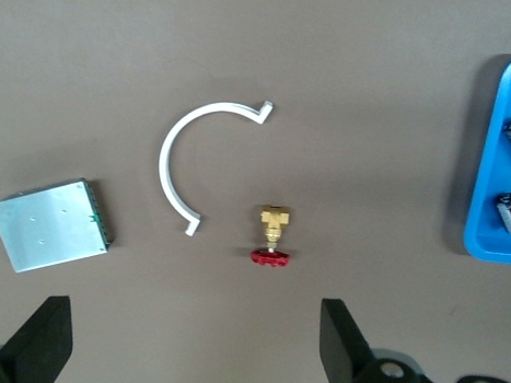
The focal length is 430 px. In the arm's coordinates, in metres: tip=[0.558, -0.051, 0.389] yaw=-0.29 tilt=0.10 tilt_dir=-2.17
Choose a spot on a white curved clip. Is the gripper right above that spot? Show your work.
White curved clip: pixel (258, 117)
Where the gripper would land: (223, 153)
Offset right in the image ≈ 0.044 m
Offset up in the image ≈ 0.049 m
Image right, in the arm's axes = (cos(yaw), sin(yaw)) = (cos(-0.29), sin(-0.29)) = (0.958, -0.286)
Image up, in the arm's axes = (-sin(yaw), cos(yaw)) = (0.286, 0.958)
Move = offset right * image right + offset up * image up = 0.044 * (0.958, -0.286) + 0.049 * (0.286, 0.958) = (0.056, 0.034) m
Goal = tip + move = (0.558, -0.051) + (0.056, 0.034) = (0.614, -0.017) m
Length of the move = sqrt(0.056^2 + 0.034^2) = 0.066 m
Lined up (within 0.02 m)? 0.066 >= 0.02, so no
